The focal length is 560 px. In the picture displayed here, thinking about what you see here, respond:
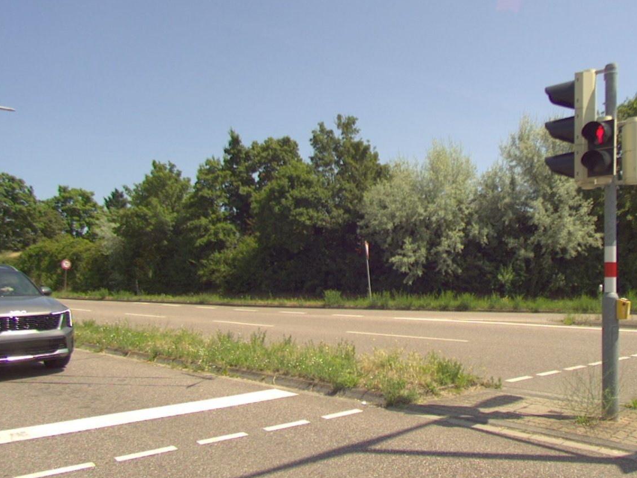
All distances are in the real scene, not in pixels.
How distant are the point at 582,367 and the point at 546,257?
18096 millimetres

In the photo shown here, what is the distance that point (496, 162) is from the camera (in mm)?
28393

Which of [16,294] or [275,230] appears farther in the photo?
[275,230]

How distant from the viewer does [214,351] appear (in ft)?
31.0

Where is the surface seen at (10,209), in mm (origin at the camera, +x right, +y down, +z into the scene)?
(-34925, -3221, 67497)

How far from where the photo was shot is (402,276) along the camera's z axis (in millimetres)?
28306

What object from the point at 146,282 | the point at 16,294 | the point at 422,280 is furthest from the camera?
the point at 146,282

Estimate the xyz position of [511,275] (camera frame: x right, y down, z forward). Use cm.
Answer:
(871, 159, 2455)

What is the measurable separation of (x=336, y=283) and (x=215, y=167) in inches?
491

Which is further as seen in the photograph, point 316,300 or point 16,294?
point 316,300

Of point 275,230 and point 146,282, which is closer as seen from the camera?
point 275,230

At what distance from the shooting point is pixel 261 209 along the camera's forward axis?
3066cm

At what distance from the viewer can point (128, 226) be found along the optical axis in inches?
1449

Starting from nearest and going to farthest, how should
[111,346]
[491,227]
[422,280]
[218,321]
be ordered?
[111,346], [218,321], [491,227], [422,280]

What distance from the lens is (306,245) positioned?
30.3m

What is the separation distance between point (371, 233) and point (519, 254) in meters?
7.36

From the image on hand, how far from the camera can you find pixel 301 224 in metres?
28.9

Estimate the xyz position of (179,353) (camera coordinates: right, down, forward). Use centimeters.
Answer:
(-237, 190, 974)

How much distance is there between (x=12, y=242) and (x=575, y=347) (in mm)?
83003

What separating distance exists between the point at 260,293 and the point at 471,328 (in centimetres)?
2022

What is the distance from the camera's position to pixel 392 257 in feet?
93.5

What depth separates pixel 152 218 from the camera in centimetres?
3648

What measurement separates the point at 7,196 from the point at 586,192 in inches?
2620
